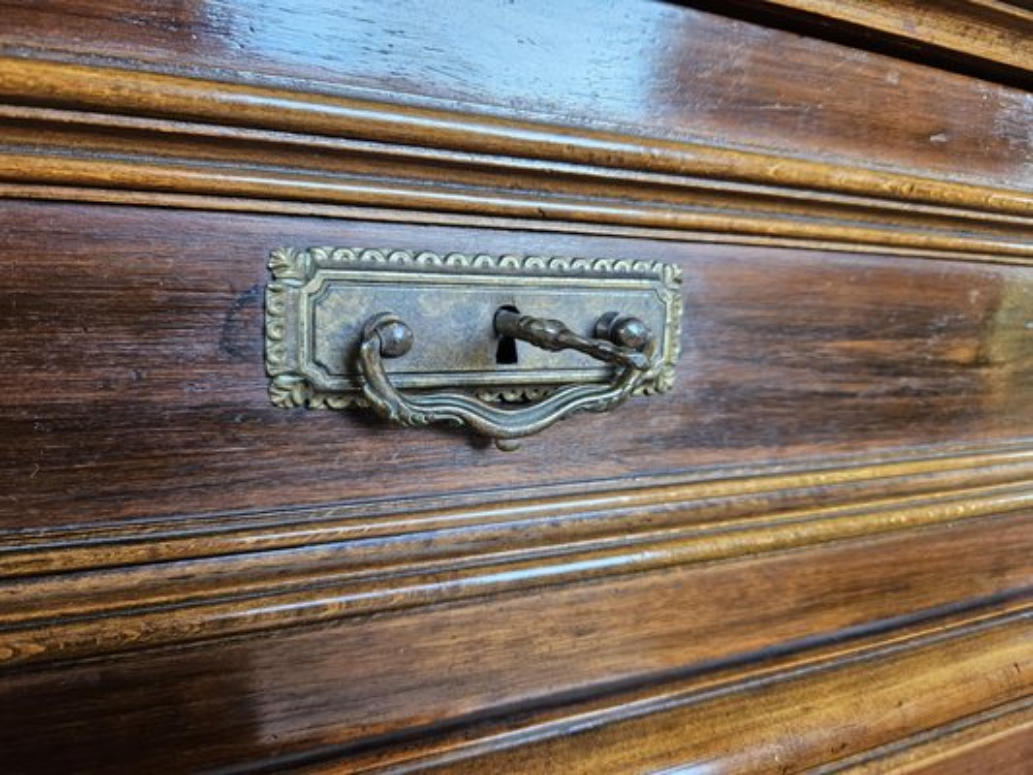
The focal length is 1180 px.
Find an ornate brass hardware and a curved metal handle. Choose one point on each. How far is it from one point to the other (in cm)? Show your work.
Ornate brass hardware: pixel (468, 334), depth ≈ 33.8 cm
Curved metal handle: pixel (506, 419), depth ≈ 32.9 cm
Gap in the image plane ≈ 2.7 cm
Depth gap = 33.8 - 32.9 = 0.9 cm
Distance = √(gap in the image plane² + depth gap²) = √(2.7² + 0.9²) = 2.8 cm
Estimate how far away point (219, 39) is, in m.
0.303
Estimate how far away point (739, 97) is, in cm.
36.8
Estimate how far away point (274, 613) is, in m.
0.322
